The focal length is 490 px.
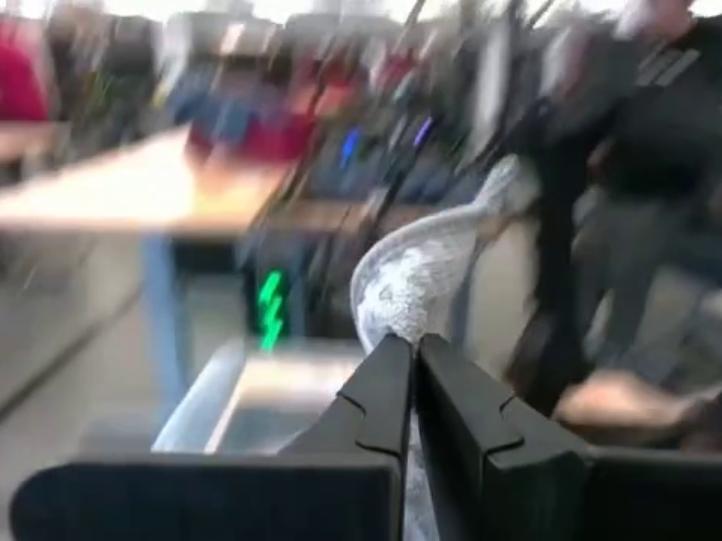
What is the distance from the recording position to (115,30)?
3670mm

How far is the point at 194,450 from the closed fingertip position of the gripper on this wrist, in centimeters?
38.2

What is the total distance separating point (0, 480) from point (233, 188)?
1.277m

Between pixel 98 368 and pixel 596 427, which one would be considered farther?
pixel 98 368

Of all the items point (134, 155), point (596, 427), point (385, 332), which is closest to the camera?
point (385, 332)

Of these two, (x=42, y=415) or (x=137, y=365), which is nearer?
(x=42, y=415)

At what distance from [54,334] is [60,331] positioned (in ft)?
0.133

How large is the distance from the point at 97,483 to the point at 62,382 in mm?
2596

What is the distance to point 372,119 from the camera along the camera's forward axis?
2.176 m

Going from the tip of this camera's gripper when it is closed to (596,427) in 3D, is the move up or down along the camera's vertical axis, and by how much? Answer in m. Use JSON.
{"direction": "down", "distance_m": 0.182}

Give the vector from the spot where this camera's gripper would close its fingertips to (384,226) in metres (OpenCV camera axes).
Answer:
(0.065, -0.164, 1.481)

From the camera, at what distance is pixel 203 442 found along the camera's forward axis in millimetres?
449

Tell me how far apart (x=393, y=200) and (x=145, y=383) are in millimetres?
1417

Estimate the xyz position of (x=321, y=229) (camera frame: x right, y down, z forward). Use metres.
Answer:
(-0.126, -0.132, 1.565)

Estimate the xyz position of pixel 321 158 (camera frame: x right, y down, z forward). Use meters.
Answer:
(-0.164, -0.463, 2.023)

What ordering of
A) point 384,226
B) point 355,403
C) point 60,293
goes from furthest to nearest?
point 60,293 > point 384,226 > point 355,403

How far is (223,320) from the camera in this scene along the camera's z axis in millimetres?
2738

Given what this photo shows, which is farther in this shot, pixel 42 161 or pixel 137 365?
pixel 42 161

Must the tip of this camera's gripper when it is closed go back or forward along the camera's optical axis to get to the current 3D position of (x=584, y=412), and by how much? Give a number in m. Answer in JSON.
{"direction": "forward", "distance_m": 0.534}

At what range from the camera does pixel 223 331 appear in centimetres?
262.3

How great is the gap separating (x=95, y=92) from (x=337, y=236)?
324.1 centimetres

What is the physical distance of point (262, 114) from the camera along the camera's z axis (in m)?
1.829

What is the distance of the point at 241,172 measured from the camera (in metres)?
1.920

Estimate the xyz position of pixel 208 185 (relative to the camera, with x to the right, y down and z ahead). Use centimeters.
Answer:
(-52.2, -29.1, 167.9)

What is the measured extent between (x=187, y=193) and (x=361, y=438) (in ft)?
5.372

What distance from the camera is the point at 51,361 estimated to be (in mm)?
2366

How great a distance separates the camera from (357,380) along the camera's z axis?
7.8 cm
